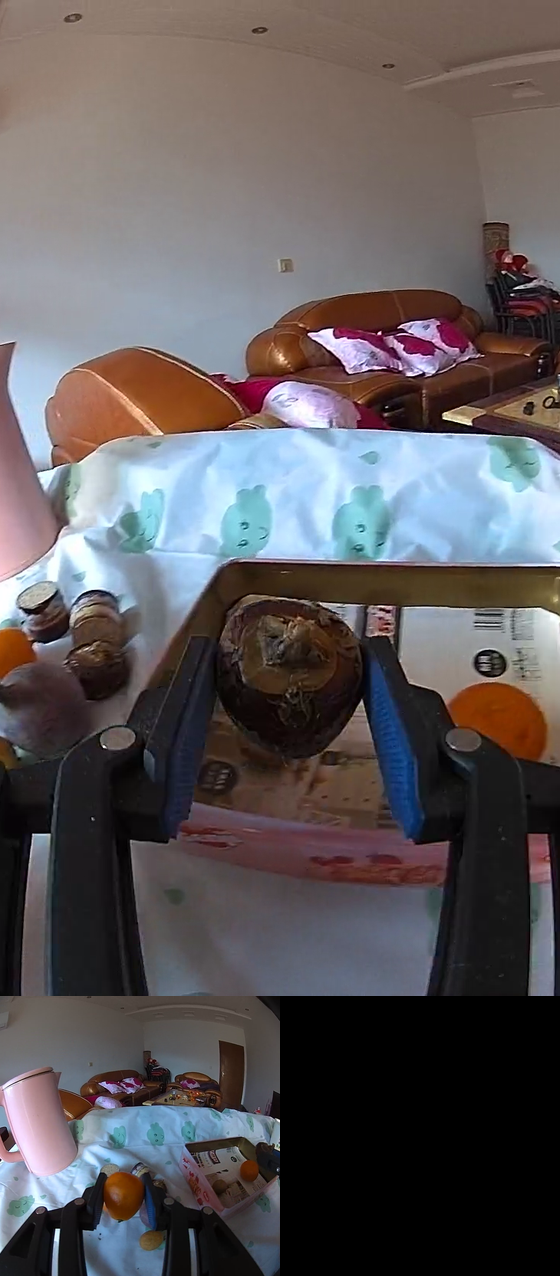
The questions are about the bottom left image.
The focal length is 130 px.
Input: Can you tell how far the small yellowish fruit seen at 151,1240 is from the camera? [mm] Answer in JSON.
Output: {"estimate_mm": 116}
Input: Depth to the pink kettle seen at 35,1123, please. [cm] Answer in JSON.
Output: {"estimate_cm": 18.4}
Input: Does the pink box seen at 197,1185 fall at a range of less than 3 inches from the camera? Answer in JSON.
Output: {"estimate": false}
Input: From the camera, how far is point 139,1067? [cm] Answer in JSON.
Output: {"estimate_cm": 403.1}
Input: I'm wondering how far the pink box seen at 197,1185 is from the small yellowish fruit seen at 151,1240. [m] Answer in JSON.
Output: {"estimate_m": 0.110}
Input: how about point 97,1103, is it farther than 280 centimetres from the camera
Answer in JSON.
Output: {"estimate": false}
